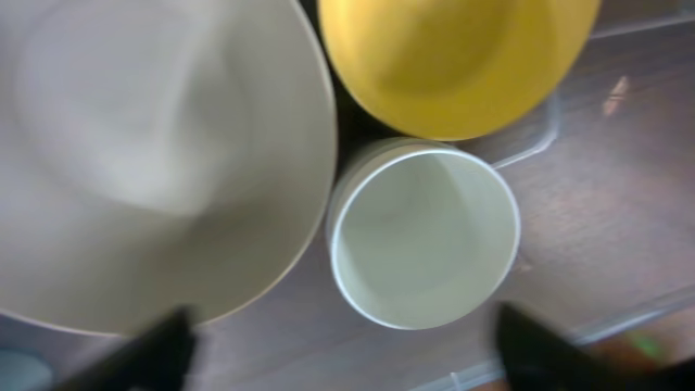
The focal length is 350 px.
Relative to the jaws, the side-to-side position of the cream bowl located at [141, 163] is 0.114 m left.
In the gripper frame, the vertical correction needed to align with the yellow bowl located at [456, 54] is 0.057 m up.
The lateral move that lines the hand up with the yellow bowl located at [456, 54] is 0.059 m right.
The gripper's remaining advance to be level with the yellow bowl located at [456, 54] is 0.135 m.
The forward offset of the cream bowl located at [141, 163] from the gripper's fingertips along the gripper's axis is 0.111 m.
